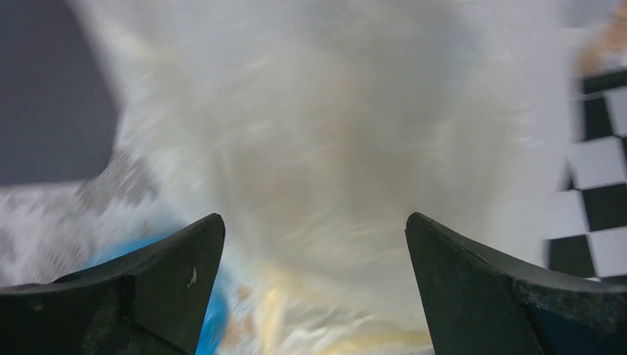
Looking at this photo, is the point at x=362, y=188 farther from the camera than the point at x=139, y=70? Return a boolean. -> false
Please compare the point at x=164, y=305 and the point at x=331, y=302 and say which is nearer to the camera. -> That would be the point at x=164, y=305.
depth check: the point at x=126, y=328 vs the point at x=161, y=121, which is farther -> My answer is the point at x=161, y=121.
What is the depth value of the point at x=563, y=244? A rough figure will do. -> Close to 0.26 m.
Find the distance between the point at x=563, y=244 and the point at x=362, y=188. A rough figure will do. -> The distance is about 0.17 m.
